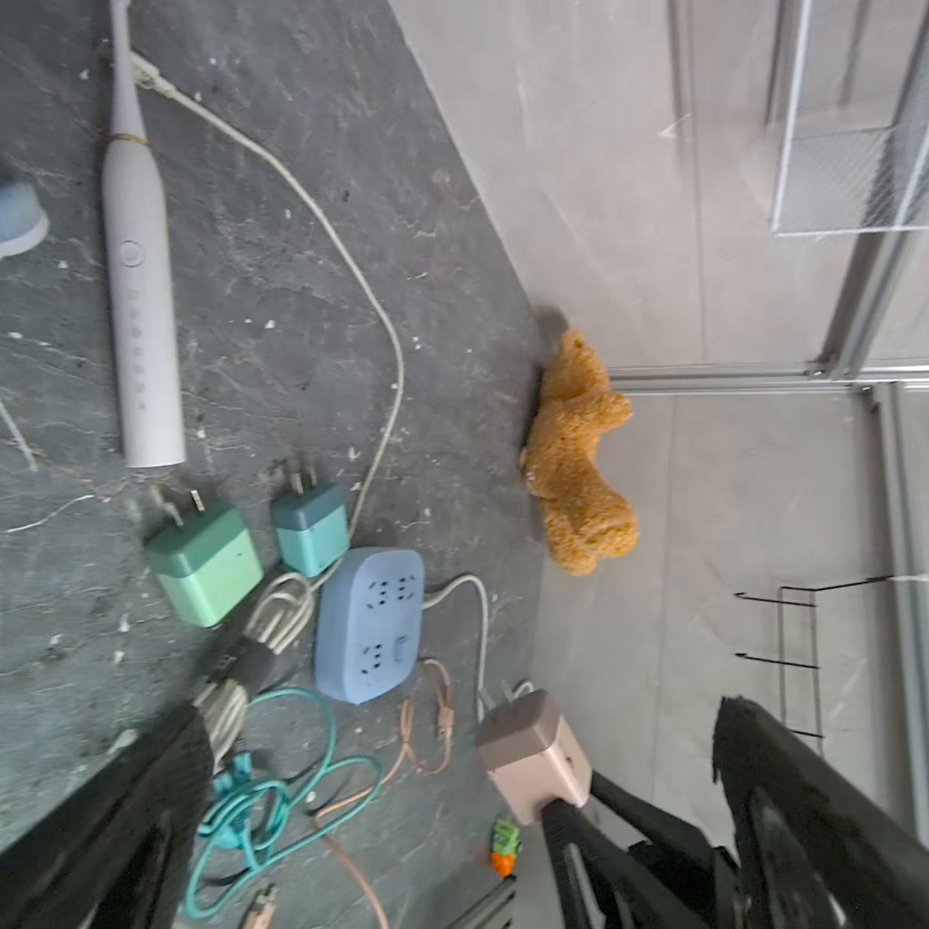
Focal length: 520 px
How far from the tips of my gripper is the pink adapter? No need to be exact.
Approximately 17 centimetres.
